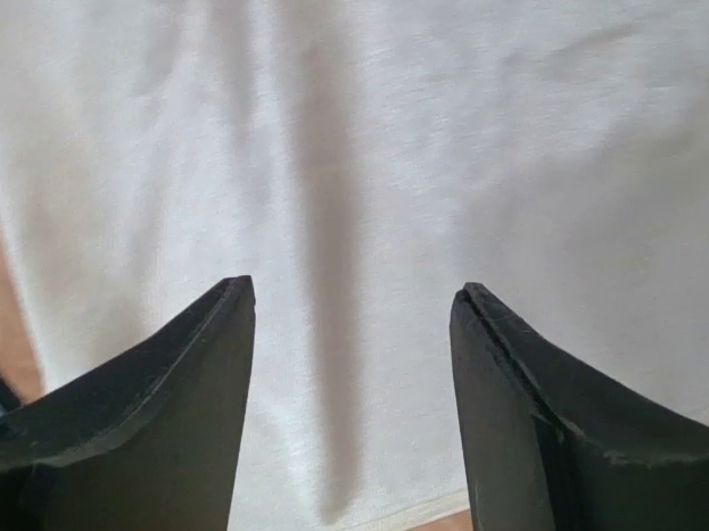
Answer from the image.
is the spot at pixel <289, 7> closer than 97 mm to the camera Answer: no
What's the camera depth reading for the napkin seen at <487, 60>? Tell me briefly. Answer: The depth is 193 mm.
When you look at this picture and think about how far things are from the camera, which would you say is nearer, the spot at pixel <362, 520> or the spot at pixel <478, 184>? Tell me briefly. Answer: Pretty sure it's the spot at pixel <478, 184>.
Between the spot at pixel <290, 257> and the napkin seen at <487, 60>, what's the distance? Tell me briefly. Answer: approx 88 mm
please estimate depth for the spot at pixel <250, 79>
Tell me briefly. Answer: I'd say 224 mm.
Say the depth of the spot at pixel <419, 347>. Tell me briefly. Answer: About 226 mm.
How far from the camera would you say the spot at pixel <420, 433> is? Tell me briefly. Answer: Estimated at 234 mm.
